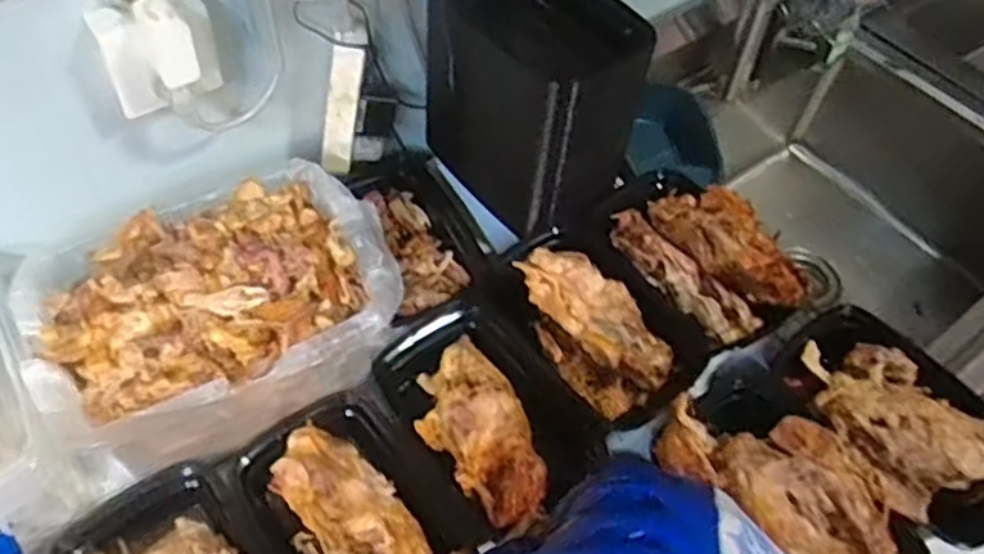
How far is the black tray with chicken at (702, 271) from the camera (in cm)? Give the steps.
Edge pixels: (638, 177), (775, 325)
Actual size: about 20.0 cm
Size in pixels = sqrt((775 - 638)^2 + (325 - 177)^2) = 202 px
Focal length: about 780 px
Distance = focal length * actual size / size in pixels = 780 * 20.0 / 202 = 77.2 cm
